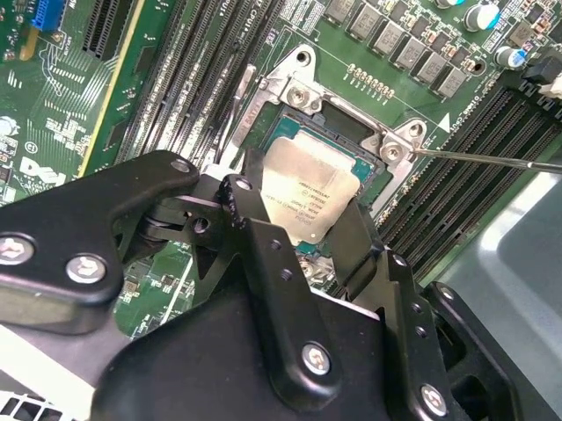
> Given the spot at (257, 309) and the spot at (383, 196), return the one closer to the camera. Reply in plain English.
The closer one is the spot at (257, 309).
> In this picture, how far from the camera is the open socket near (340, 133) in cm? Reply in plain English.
14.7 cm, roughly.
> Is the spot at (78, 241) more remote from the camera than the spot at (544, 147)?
Nope
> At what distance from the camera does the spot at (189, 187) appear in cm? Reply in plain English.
I'd say 10.4 cm.
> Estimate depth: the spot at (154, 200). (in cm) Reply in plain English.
9.1 cm from the camera.
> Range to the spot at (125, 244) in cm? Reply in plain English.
It's about 9.0 cm away.
